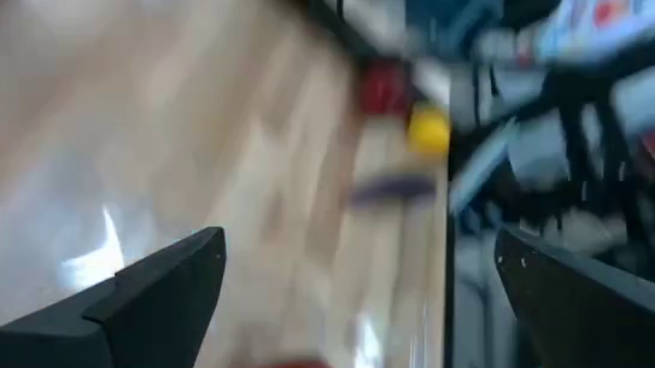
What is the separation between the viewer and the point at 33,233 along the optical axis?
0.815 ft

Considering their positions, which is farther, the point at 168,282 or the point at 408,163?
the point at 408,163

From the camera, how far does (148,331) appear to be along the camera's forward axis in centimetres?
7.0

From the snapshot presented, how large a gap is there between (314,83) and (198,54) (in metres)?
0.15

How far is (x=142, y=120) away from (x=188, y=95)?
5.4 centimetres

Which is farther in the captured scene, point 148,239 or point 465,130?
point 465,130

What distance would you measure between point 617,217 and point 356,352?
1.824 ft

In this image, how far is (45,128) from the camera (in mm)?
274

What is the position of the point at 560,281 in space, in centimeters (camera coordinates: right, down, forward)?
(4.9, 2.0, 8.1)

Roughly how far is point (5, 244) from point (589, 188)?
0.81 m

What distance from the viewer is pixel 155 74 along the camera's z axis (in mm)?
349

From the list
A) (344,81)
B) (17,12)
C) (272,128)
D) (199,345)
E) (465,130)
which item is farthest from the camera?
(465,130)

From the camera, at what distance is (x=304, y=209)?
1.333 ft

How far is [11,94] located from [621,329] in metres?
0.35

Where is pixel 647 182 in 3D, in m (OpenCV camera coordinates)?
(0.526, -0.002, 0.633)

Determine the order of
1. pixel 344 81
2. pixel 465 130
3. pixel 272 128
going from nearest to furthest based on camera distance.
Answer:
pixel 272 128 → pixel 344 81 → pixel 465 130

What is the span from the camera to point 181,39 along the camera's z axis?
0.38m

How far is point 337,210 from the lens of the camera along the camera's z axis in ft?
1.43

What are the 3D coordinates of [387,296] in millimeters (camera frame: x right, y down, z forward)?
(68, 126, 440)

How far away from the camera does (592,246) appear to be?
68.4 cm

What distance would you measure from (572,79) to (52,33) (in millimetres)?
581

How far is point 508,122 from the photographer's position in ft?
1.94

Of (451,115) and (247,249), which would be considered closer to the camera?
(247,249)
